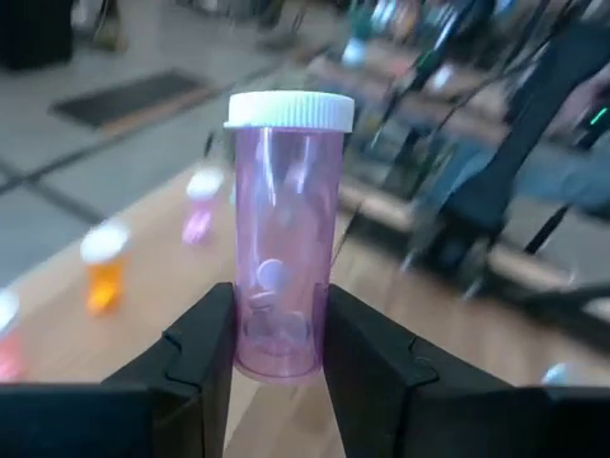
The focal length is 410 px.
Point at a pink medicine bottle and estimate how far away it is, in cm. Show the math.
Position in the image: (289, 242)
Edge pixels: (254, 376), (292, 91)
Apparent size = sqrt((292 - 254)^2 + (376 - 91)^2) = 288 px
Real size: about 6.4 cm
Depth = focal length * real size / apparent size = 410 * 6.4 / 288 = 9.1 cm
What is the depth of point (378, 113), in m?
1.593
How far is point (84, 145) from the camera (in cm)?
238.1
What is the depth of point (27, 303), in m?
0.295
